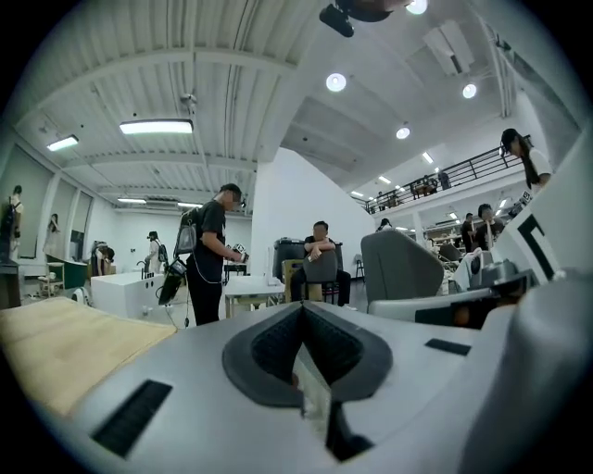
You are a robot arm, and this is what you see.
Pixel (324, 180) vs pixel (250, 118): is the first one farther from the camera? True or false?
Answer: True.
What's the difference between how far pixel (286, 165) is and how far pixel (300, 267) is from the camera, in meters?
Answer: 1.10 meters.
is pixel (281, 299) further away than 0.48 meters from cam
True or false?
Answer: True.
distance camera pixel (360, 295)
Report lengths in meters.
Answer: 2.34 meters.
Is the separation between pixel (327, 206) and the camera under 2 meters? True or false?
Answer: False.
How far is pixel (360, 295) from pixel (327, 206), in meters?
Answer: 2.30 meters.
